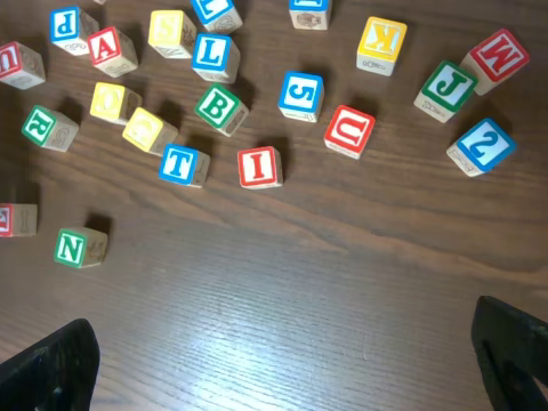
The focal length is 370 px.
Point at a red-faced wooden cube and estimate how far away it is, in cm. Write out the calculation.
Pixel: (9, 217)
Endpoints: (11, 204), (11, 236)
Apparent span = 236 - 204 = 32 px
Physical span: about 3.0 cm
Distance = focal length * physical span / apparent span = 370 * 3.0 / 32 = 34.7 cm
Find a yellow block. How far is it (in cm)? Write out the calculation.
Pixel: (383, 38)
Endpoints: (363, 33), (402, 44)
Apparent span = sqrt((402 - 363)^2 + (44 - 33)^2) = 41 px
Physical span: about 3.0 cm
Distance = focal length * physical span / apparent span = 370 * 3.0 / 41 = 27.1 cm
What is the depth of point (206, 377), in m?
0.328
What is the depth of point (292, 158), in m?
0.319
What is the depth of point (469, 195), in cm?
29.0
